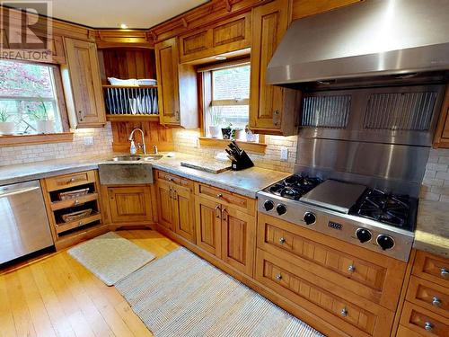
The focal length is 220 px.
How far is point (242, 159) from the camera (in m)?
2.328
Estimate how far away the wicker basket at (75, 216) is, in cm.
261.5
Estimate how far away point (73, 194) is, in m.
2.539
